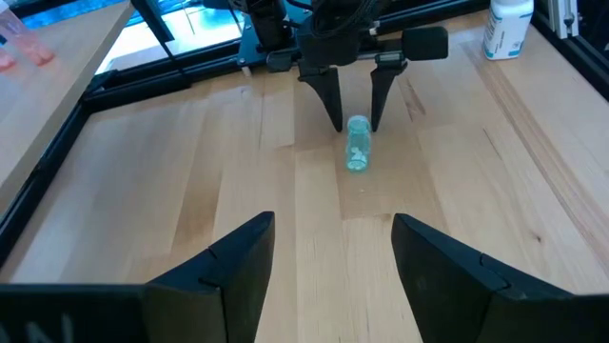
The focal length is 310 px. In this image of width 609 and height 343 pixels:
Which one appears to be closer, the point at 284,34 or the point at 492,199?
the point at 492,199

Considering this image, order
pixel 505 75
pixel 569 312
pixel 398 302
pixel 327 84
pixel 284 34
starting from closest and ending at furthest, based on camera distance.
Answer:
pixel 569 312 < pixel 398 302 < pixel 327 84 < pixel 505 75 < pixel 284 34

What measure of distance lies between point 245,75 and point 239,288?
1.562 feet

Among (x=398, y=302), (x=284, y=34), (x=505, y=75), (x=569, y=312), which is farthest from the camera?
(x=284, y=34)

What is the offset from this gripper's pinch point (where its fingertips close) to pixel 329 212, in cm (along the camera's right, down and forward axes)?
(1.3, 2.0, 20.4)

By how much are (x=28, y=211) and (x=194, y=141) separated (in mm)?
249

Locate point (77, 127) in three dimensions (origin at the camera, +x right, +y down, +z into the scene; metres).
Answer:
(-0.394, -0.081, 0.522)

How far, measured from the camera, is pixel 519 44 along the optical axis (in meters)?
0.36

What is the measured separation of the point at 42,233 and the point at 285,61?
15.25 inches

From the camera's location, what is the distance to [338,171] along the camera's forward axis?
342 millimetres

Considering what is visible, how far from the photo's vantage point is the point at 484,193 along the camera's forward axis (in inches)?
11.20

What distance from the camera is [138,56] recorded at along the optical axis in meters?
0.60

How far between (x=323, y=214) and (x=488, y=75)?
26.5 centimetres

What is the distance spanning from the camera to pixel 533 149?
0.30m

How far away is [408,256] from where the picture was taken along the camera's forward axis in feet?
0.30

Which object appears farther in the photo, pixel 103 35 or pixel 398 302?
pixel 103 35

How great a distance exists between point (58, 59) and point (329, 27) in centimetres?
31.5

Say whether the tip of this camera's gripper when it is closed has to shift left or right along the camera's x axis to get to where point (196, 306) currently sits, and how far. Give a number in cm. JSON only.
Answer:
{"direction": "left", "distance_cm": 2.8}

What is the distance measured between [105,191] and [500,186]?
1.567 feet

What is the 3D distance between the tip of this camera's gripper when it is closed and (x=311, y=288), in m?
0.18

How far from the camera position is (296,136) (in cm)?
39.0

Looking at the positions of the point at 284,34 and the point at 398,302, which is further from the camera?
the point at 284,34

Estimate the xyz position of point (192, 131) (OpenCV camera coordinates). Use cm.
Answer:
(-16.8, -6.3, 45.0)

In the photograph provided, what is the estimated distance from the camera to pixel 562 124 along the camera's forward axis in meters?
0.31

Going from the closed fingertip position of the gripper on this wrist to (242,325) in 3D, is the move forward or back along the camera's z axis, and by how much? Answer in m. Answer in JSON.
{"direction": "back", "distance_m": 0.040}

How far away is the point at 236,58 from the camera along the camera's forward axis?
0.50 meters

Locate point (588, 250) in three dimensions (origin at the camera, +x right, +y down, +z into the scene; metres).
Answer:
(0.218, 0.059, 0.237)
